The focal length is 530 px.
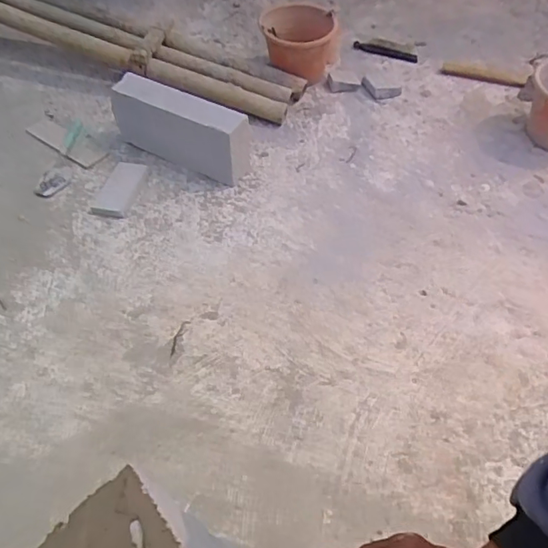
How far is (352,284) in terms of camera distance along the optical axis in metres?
1.451

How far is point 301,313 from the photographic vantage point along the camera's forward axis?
4.586 feet

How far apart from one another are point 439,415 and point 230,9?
2.198 m

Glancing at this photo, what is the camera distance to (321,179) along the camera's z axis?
5.644 ft

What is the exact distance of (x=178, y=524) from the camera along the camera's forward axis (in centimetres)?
108.8

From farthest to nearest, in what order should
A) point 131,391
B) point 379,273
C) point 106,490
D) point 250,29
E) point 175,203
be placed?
1. point 250,29
2. point 175,203
3. point 379,273
4. point 131,391
5. point 106,490

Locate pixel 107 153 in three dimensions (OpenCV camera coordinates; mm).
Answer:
(-589, -429, 1892)

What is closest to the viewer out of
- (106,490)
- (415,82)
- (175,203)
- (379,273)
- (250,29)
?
(106,490)

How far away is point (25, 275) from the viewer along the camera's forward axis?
1.525 m

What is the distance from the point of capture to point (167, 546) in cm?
29.8

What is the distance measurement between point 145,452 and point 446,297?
33.11 inches

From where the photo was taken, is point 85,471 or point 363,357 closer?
point 85,471

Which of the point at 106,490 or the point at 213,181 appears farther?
the point at 213,181

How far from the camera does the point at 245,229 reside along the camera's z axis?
5.246ft

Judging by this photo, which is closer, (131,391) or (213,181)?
(131,391)

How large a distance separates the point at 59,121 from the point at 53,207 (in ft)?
1.704

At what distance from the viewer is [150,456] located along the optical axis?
3.854 feet

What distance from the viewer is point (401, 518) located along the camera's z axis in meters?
1.070

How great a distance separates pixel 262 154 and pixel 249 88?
0.299 m

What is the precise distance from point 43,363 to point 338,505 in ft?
2.614

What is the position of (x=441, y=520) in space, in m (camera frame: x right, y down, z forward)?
(0.334, 0.492, 1.068)

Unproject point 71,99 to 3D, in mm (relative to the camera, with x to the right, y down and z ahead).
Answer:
(-814, -699, 2144)

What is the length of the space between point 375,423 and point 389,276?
1.425ft
